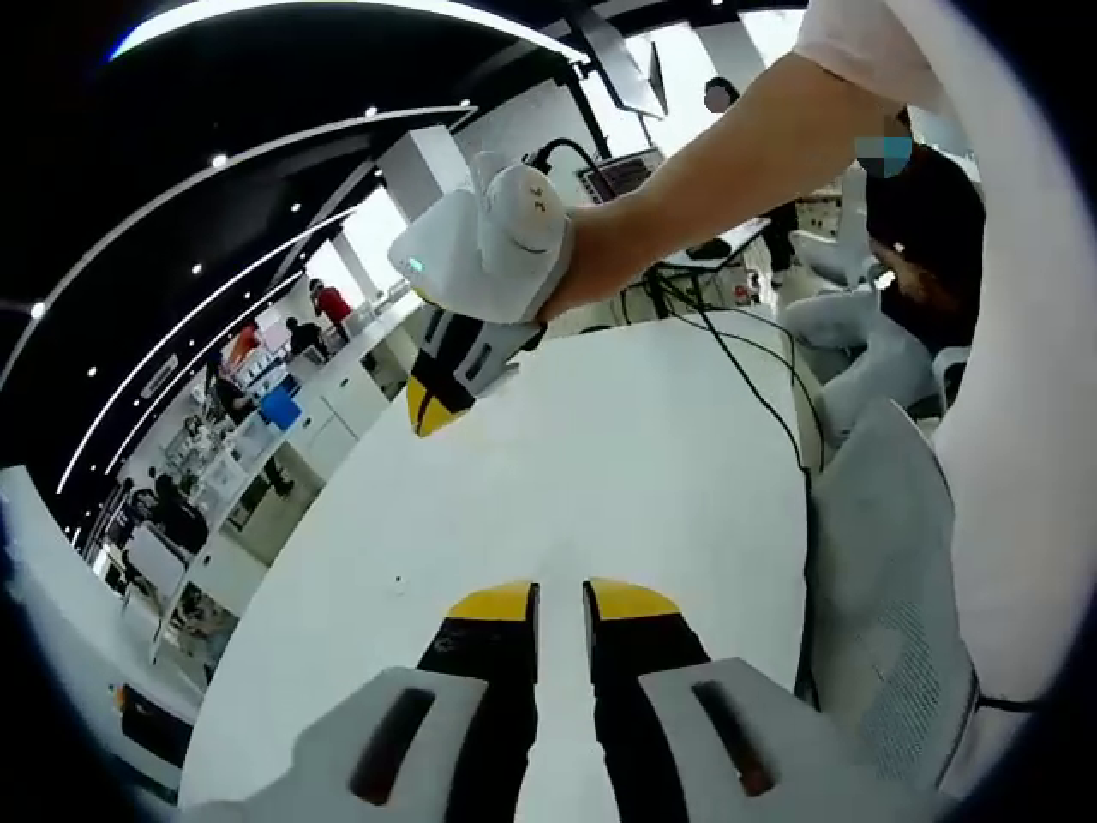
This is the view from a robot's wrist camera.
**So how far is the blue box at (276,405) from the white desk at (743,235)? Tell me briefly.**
Around 260.3 centimeters, point to point.

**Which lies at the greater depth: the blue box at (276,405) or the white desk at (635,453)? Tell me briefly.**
the blue box

